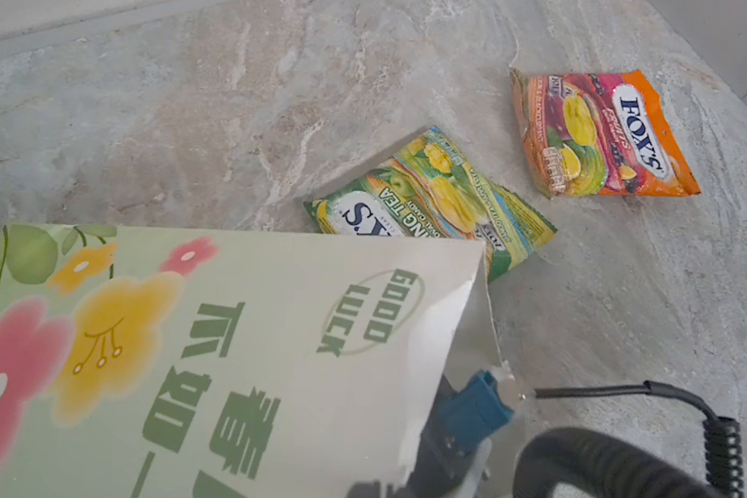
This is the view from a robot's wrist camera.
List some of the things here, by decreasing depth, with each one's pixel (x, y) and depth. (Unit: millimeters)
- orange candy bag: [584, 134], 482 mm
- green candy bag: [428, 187], 433 mm

